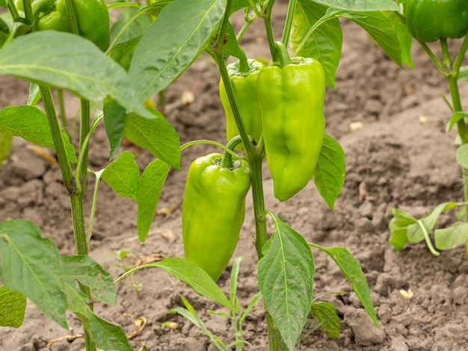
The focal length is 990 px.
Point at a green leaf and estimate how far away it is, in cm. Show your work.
Pixel: (194, 279)
Edge pixels: (163, 260), (235, 308)
Apparent size = √((235 − 163)² + (308 − 260)²) = 87 px
Actual size ≈ 6.9 cm
Distance = focal length × actual size / apparent size = 990 × 6.9 / 87 = 78.5 cm
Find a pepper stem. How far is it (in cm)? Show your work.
Pixel: (228, 154)
Edge pixels: (224, 167), (237, 135)
Apparent size = √((237 − 224)² + (167 − 135)²) = 35 px
Actual size ≈ 2.9 cm
Distance = focal length × actual size / apparent size = 990 × 2.9 / 35 = 82.0 cm
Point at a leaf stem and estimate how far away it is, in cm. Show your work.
Pixel: (428, 238)
Edge pixels: (419, 219), (435, 255)
Apparent size = √((435 − 419)² + (255 − 219)²) = 39 px
Actual size ≈ 4.1 cm
Distance = focal length × actual size / apparent size = 990 × 4.1 / 39 = 104.1 cm
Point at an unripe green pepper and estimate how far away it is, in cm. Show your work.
Pixel: (291, 121)
Edge pixels: (284, 48), (290, 197)
Apparent size = √((290 − 284)² + (197 − 48)²) = 149 px
Actual size ≈ 11.8 cm
Distance = focal length × actual size / apparent size = 990 × 11.8 / 149 = 78.4 cm
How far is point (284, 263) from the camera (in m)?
0.79
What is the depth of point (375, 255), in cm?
111.6
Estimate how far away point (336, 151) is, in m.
0.89
